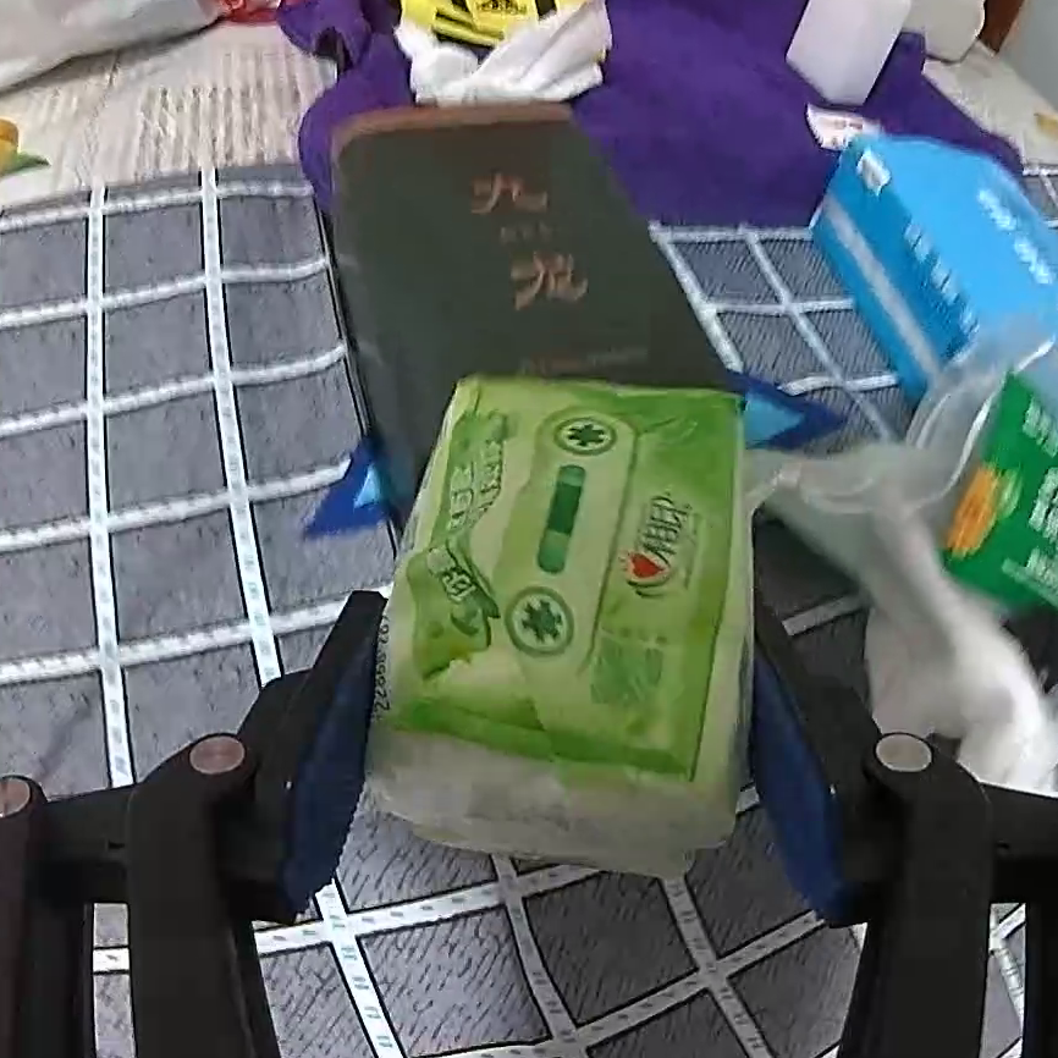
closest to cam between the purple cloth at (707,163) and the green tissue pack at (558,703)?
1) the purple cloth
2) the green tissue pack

2

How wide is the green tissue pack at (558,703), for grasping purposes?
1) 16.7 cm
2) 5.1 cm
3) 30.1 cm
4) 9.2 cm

2

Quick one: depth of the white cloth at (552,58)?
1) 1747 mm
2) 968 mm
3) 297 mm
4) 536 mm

3

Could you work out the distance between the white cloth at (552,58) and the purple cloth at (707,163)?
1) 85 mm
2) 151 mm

1

